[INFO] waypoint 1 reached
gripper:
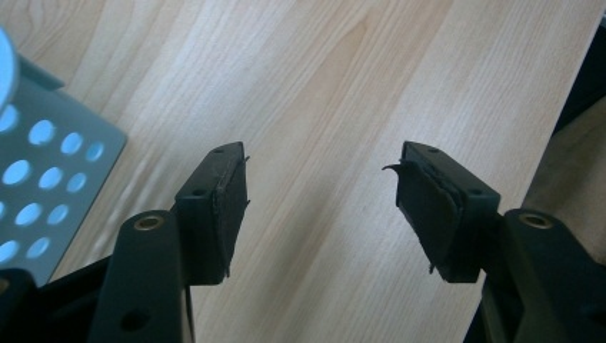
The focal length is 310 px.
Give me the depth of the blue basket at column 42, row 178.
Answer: Close to 113 millimetres.
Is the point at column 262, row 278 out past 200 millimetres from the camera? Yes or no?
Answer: No
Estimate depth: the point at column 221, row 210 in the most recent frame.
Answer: Close to 81 millimetres.
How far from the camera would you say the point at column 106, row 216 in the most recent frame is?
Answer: It's about 152 millimetres away.
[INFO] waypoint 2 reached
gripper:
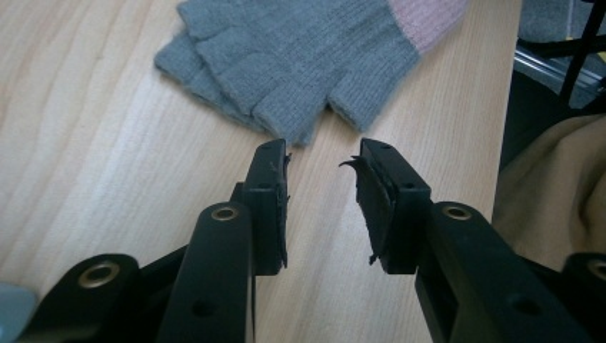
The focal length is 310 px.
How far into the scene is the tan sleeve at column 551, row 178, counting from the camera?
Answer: 213 millimetres or so.
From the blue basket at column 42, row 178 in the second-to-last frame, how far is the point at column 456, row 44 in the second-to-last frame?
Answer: My estimate is 208 millimetres.
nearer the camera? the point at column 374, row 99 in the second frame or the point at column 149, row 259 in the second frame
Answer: That would be the point at column 149, row 259 in the second frame.
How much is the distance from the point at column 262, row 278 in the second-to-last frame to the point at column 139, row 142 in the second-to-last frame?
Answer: Roughly 93 millimetres.
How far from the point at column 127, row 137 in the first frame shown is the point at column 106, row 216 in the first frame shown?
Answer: About 41 millimetres apart.
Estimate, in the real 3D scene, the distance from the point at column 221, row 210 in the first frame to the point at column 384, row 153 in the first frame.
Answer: Somewhere around 107 millimetres.
